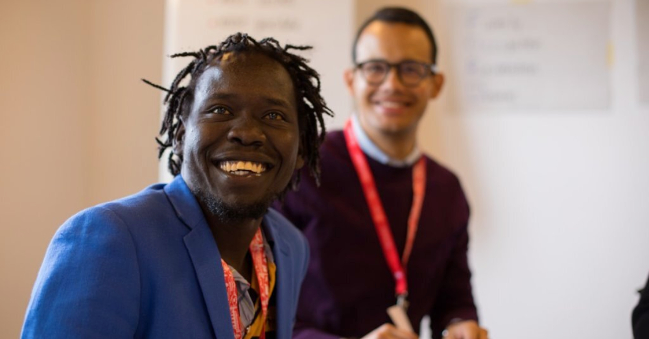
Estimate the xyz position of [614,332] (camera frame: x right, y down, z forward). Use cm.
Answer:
(146, 82, 306)

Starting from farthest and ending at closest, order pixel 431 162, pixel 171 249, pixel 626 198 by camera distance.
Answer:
pixel 626 198 > pixel 431 162 > pixel 171 249

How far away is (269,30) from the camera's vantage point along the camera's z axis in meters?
2.83

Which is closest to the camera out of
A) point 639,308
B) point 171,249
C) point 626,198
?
point 171,249

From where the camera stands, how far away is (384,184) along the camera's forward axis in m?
2.22

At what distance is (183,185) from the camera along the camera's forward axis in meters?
1.29

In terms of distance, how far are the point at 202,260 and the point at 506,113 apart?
7.74 feet

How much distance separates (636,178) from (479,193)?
0.77 metres

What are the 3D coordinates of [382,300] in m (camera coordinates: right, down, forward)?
(0.20, 0.45, 2.08)

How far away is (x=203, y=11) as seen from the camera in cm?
278

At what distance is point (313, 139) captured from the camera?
1.53 metres

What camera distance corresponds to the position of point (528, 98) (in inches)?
124

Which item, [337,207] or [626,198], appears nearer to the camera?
[337,207]

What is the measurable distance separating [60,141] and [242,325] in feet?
5.64

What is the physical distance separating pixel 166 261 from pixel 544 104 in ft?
8.22

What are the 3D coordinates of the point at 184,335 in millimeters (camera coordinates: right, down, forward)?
(-261, 309, 1132)

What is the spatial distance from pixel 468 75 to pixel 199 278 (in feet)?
7.74

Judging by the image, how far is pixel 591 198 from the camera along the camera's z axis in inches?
122

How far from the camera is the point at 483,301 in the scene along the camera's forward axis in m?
3.17

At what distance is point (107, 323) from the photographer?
3.29 ft

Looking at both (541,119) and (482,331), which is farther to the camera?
(541,119)

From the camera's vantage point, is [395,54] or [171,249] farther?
[395,54]
